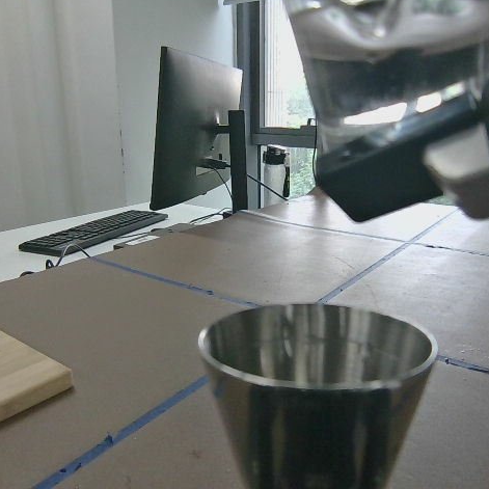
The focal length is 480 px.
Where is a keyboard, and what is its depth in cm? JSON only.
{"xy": [101, 229], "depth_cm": 130.5}
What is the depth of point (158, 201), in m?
0.992
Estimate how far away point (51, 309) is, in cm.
58.8
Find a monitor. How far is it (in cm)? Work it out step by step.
Pixel: (197, 88)
Edges: (196, 196), (205, 59)
Size in pixels = sqrt((205 - 196)**2 + (196 - 59)**2) = 137 px
Real size ~ 30.9 cm
Depth = focal length * real size / size in pixels = 480 * 30.9 / 137 = 108.3 cm
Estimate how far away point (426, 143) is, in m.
0.161
